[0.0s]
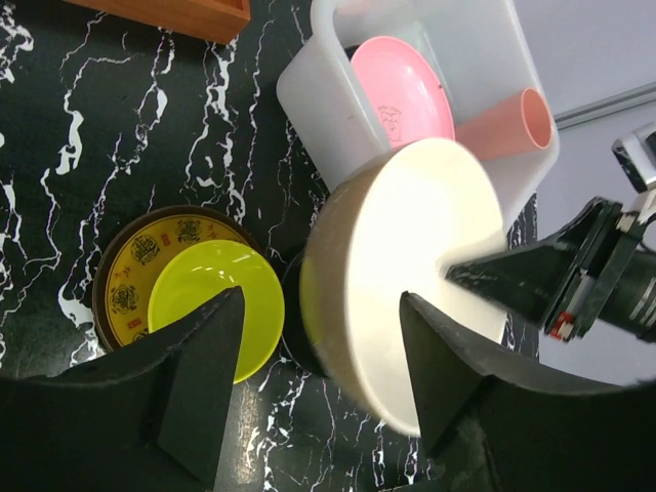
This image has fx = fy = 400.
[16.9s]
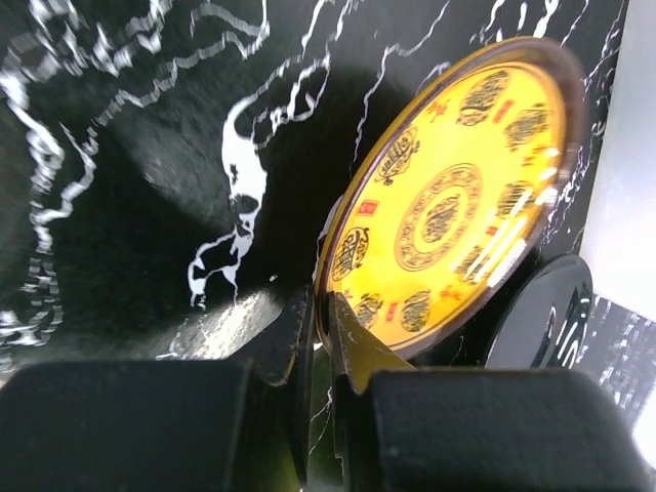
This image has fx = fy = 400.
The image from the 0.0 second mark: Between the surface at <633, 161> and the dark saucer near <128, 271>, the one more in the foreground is the surface at <633, 161>.
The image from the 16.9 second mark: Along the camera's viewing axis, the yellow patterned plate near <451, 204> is 18.7 cm out.
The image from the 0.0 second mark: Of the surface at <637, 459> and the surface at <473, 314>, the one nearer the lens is the surface at <637, 459>.
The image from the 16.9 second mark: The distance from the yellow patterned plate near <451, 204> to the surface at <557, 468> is 16.6 cm.
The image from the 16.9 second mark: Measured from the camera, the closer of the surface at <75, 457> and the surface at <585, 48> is the surface at <75, 457>.
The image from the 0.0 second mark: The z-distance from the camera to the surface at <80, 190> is 30.4 cm.
